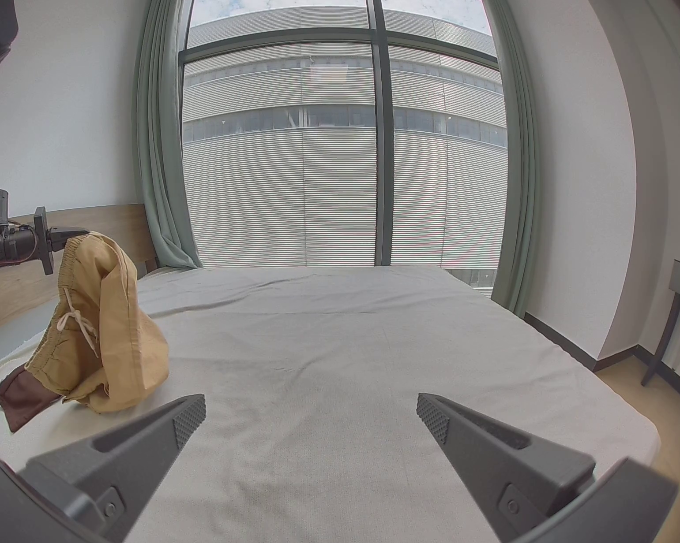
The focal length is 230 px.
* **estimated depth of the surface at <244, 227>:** 1.43 m
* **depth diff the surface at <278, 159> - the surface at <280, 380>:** 0.90 m
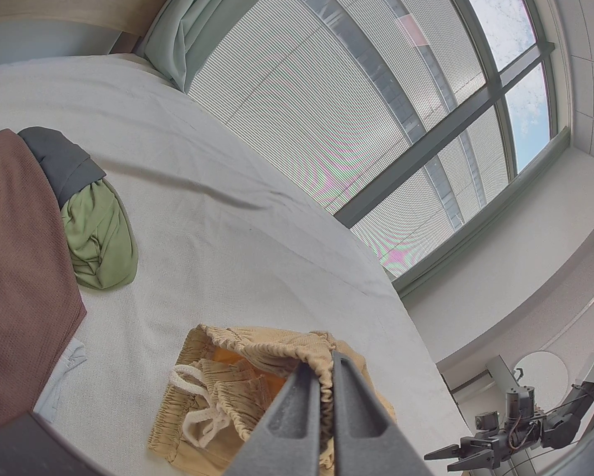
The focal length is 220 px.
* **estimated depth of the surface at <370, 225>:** 1.56 m
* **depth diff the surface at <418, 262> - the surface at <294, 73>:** 0.91 m
